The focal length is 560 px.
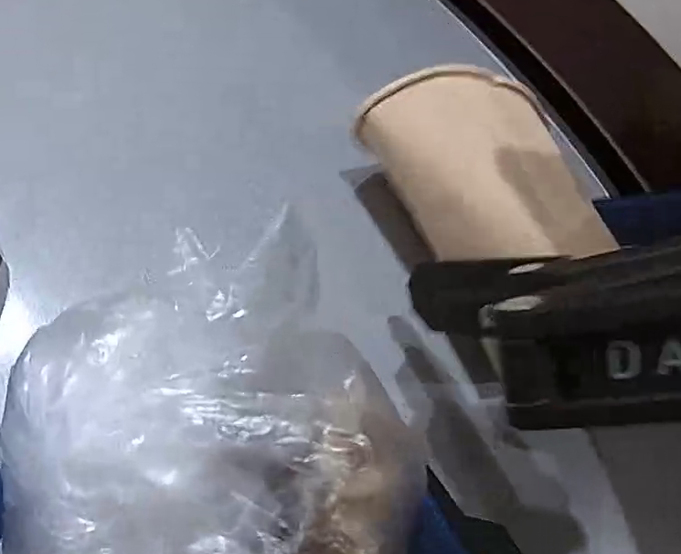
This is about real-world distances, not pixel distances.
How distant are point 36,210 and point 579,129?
243 millimetres

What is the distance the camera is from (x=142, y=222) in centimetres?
15.8

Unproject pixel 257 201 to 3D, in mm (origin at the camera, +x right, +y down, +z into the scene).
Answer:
(-26, -24, 175)

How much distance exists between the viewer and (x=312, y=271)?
16.7 cm

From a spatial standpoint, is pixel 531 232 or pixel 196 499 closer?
pixel 196 499

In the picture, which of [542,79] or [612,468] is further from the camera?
[542,79]

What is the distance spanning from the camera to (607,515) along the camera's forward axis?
0.538 feet

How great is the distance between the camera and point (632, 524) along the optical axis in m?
0.166

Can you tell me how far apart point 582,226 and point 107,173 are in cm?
14.6

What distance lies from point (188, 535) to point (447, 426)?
0.097m

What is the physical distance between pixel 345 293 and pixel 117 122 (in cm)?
9.4

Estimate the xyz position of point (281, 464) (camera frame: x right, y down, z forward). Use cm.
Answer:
(-0.9, 3.0, 8.7)

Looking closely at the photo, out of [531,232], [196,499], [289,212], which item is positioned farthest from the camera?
[289,212]

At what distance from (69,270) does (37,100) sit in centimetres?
7.3

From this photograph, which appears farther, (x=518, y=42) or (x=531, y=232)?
(x=518, y=42)

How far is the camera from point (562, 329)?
0.093 meters

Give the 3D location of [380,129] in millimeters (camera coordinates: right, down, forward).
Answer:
(13, -44, 164)

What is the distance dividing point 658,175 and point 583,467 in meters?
0.133

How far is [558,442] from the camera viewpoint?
17.1 cm

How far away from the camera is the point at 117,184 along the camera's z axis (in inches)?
6.37

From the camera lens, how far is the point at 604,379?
0.093 meters

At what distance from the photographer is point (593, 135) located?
0.249m

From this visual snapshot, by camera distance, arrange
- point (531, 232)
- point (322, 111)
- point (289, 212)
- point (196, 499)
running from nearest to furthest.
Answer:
point (196, 499), point (531, 232), point (289, 212), point (322, 111)
